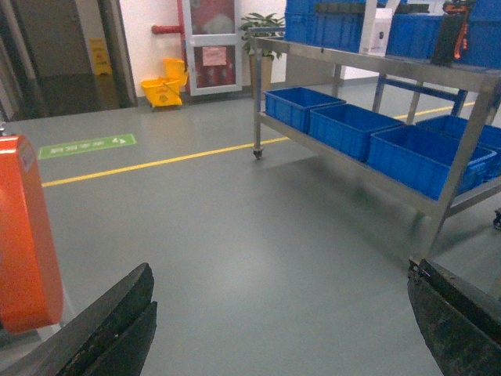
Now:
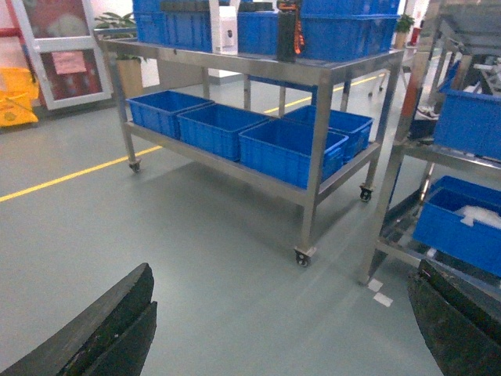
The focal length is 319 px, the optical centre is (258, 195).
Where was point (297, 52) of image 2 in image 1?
[457, 56]
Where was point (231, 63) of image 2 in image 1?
[378, 63]
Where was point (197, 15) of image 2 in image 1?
[349, 16]
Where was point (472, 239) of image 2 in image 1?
out of view
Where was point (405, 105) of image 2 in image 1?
out of view
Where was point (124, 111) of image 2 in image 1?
[259, 102]
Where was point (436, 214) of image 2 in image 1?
out of view
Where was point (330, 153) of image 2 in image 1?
[473, 166]
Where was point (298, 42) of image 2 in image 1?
[460, 46]
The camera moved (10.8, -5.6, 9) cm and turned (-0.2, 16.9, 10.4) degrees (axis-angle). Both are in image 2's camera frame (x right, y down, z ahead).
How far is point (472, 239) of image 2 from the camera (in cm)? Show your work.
Same point in image 1: out of view, so can't triangulate
Estimated depth ≈ 113.6 cm
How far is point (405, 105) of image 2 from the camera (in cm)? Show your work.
Same point in image 1: out of view, so can't triangulate
Estimated depth ≈ 99.9 cm
